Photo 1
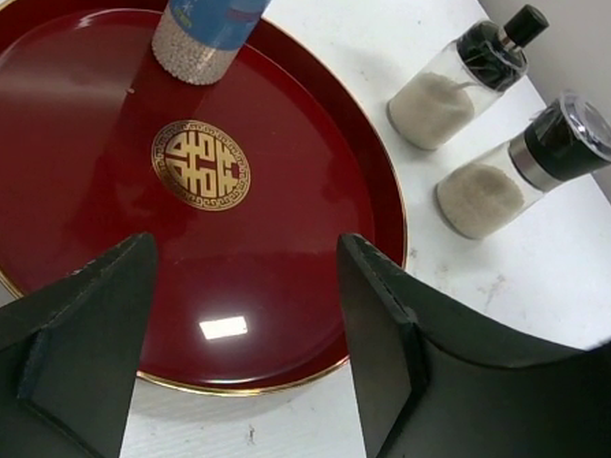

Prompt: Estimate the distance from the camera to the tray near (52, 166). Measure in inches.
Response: Depth: 11.7 in.

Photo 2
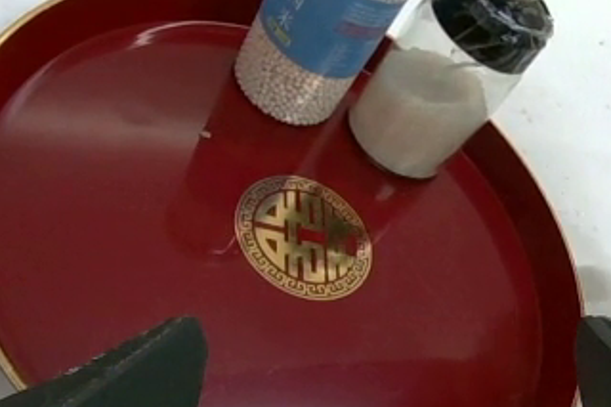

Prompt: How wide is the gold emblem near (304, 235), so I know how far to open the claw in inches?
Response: My estimate is 2.7 in.

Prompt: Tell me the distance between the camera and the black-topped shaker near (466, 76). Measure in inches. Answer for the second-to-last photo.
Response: Close to 17.0 in.

